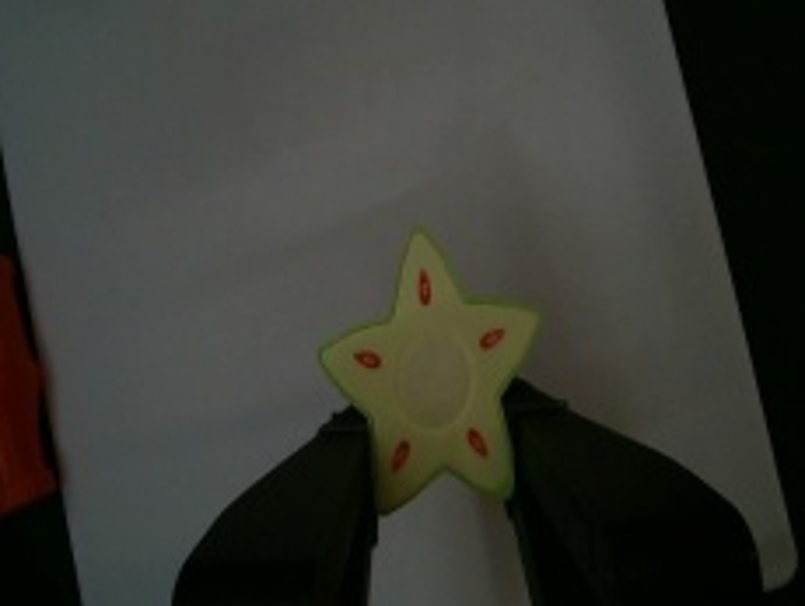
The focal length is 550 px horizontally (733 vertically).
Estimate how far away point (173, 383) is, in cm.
22.6
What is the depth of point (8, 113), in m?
0.233
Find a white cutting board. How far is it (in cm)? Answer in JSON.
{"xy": [327, 75], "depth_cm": 22.2}
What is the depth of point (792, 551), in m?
0.208
